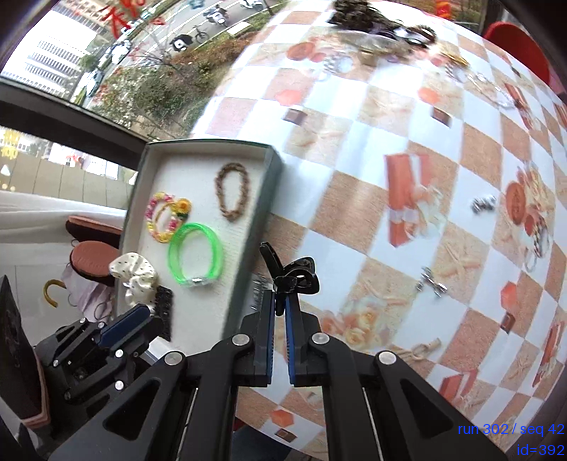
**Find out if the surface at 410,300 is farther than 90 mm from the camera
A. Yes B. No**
A.

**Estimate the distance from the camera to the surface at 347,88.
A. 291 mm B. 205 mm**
B.

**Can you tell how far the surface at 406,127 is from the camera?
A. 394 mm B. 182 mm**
B.

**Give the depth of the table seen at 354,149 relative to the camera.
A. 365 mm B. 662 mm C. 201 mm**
C.

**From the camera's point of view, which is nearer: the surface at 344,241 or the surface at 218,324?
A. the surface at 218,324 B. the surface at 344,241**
B.

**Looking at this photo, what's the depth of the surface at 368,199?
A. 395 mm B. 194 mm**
B.

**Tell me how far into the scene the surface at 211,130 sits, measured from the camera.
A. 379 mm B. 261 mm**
B.

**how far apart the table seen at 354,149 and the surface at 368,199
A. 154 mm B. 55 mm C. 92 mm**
B.

